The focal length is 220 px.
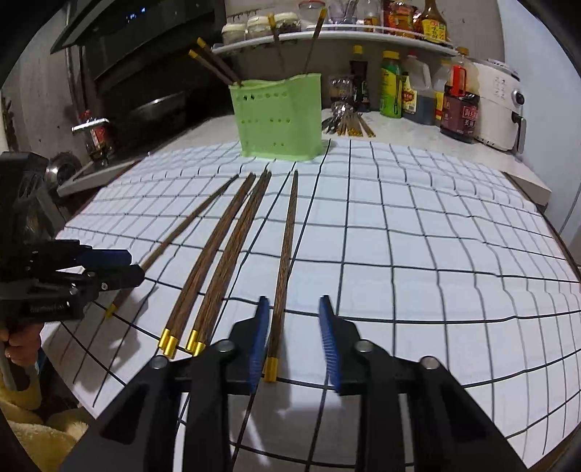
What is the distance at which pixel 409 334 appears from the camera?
125 mm

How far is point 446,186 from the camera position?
0.25 m

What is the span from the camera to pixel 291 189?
0.26 meters

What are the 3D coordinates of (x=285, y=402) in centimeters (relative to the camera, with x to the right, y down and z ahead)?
(-0.4, 8.7, 10.5)

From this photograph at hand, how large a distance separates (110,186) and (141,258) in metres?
0.37

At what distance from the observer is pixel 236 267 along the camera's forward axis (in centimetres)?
17.9

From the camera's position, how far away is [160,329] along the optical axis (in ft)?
0.46

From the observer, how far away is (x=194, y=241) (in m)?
0.21

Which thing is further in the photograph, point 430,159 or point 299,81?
point 430,159

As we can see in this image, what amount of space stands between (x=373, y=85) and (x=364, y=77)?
0.155ft

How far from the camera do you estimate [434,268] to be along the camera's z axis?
158 millimetres

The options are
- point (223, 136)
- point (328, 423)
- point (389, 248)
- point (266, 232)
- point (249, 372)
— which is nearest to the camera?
point (249, 372)

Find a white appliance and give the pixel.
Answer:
(498, 105)

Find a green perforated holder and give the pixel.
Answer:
(277, 116)

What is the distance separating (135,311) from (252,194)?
176 mm

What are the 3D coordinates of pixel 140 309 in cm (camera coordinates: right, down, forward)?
(-13.0, 5.2, 15.5)

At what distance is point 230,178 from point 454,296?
30.3 centimetres

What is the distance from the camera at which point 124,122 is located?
563 mm

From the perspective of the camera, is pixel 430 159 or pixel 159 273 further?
pixel 430 159
